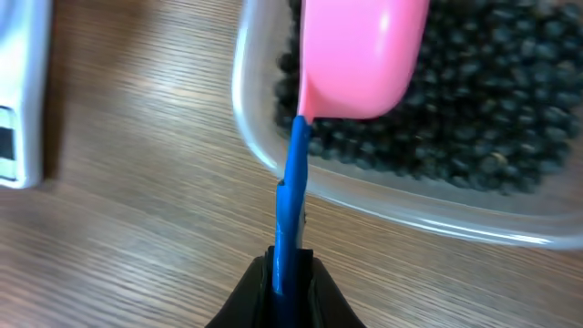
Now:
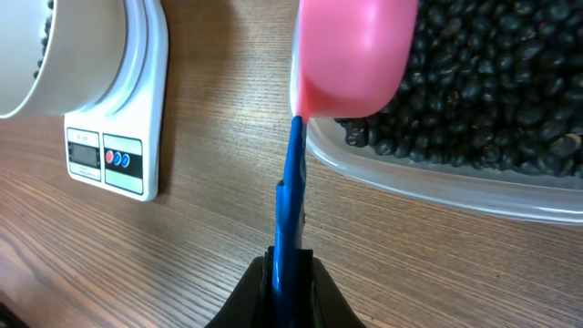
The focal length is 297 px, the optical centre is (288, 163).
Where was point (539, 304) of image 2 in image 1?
[445, 293]
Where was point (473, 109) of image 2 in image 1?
[416, 118]
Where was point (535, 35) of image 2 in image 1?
[476, 52]
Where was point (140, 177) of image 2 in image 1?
[13, 157]
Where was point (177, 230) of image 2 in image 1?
[70, 225]
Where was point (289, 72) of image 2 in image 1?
[221, 47]
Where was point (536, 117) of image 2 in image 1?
[471, 133]
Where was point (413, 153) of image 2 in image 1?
[359, 160]
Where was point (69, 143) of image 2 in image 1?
out of view
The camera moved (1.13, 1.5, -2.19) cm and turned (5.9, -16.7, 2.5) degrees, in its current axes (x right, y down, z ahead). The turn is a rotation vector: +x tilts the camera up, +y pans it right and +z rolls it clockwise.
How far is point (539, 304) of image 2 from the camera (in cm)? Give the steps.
Same point in image 1: (445, 293)
Lens distortion: small
Without the rotation = (445, 293) rotated by (-5.9, 16.7, -2.5) degrees = (605, 359)
Shift in x = 605 - 539 = 66 px
Pixels from centre = 605 - 288 = 317 px
Depth = (focal length * move right - pixels from centre * move ahead) / shift = (297 * 1.13 - 317 * (-2.19)) / 66 = (335.61 - (-694.23)) / 66 = 1029.84 / 66 = 15.6 cm
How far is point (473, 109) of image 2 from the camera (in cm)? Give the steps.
Same point in image 1: (416, 118)
Lens distortion: small
Without the rotation = (416, 118) rotated by (-5.9, 16.7, -2.5) degrees = (533, 135)
Shift in x = 533 - 473 = 60 px
Pixels from centre = 533 - 288 = 245 px
Depth = (focal length * move right - pixels from centre * move ahead) / shift = (297 * 1.13 - 245 * (-2.19)) / 60 = (335.61 - (-536.55)) / 60 = 872.16 / 60 = 14.5 cm
